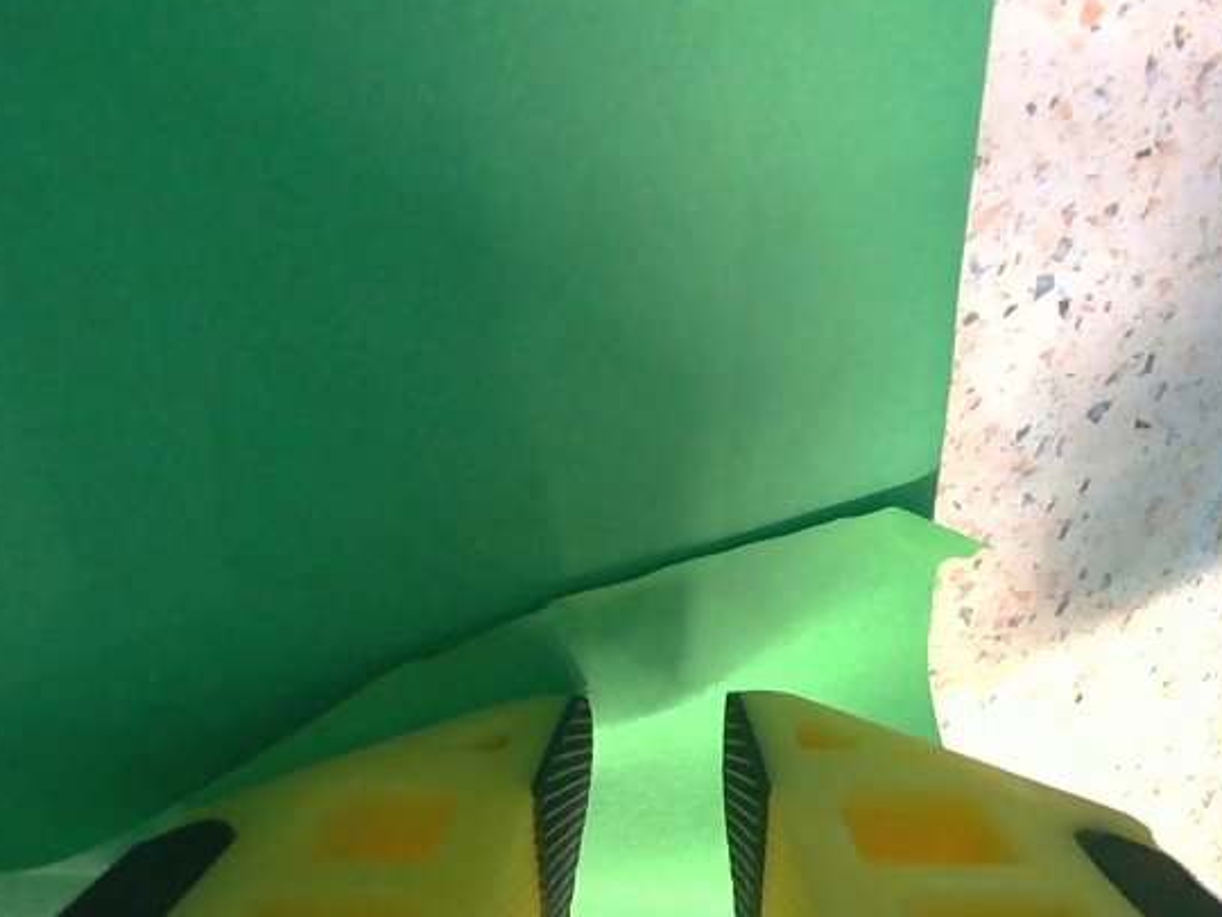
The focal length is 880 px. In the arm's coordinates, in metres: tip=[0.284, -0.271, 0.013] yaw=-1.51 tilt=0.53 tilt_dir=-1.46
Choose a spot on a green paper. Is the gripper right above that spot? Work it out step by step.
Green paper: pixel (424, 250)
Spot straight below the gripper: (637, 716)
Offset right in the image ≈ -0.018 m
Offset up in the image ≈ 0.054 m
Image right, in the arm's axes = (cos(yaw), sin(yaw)) = (cos(-1.51), sin(-1.51)) = (0.061, -0.998)
Image up, in the arm's axes = (-sin(yaw), cos(yaw)) = (0.998, 0.061)
Move = offset right × image right + offset up × image up = -0.018 × (0.061, -0.998) + 0.054 × (0.998, 0.061) = (0.053, 0.021) m
Target = tip + move = (0.284, -0.271) + (0.053, 0.021) = (0.337, -0.250) m
Length of the move = √(0.053² + 0.021²) = 0.057 m
Lined up (within 0.02 m)? 0.057 ≥ 0.02, so no
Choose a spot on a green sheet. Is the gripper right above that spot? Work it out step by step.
Green sheet: pixel (815, 612)
Spot straight below the gripper: (637, 716)
Offset right in the image ≈ 0.023 m
Offset up in the image ≈ 0.006 m
Image right, in the arm's axes = (cos(yaw), sin(yaw)) = (cos(-1.51), sin(-1.51)) = (0.061, -0.998)
Image up, in the arm's axes = (-sin(yaw), cos(yaw)) = (0.998, 0.061)
Move = offset right × image right + offset up × image up = 0.023 × (0.061, -0.998) + 0.006 × (0.998, 0.061) = (0.007, -0.023) m
Target = tip + move = (0.284, -0.271) + (0.007, -0.023) = (0.291, -0.294) m
Length of the move = √(0.007² + (-0.023)²) = 0.024 m
Lined up (within 0.02 m)? 0.024 ≥ 0.02, so no
